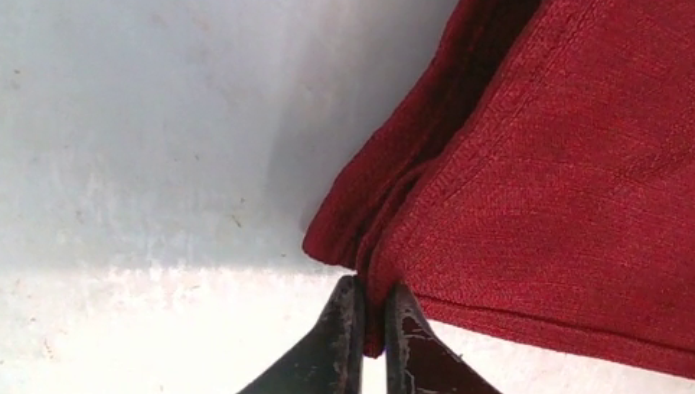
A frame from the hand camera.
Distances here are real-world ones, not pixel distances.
How far is the spot at 105,91 from the spot at 352,290? A rough figure will do.
approx. 6 centimeters
what is distance between the spot at 437,270 and the spot at 651,248
A rough figure will do.
approx. 7 centimeters
What's the depth to the spot at 352,290? A rough figure will do.
approx. 13 centimeters
In the actual world, the spot at 277,367 is how far from the spot at 473,106? A rough figure will do.
approx. 7 centimeters
Does the spot at 105,91 or the spot at 437,270 sit farther from the camera?
the spot at 437,270
which is nearer, the spot at 473,106 or the spot at 651,248
the spot at 473,106
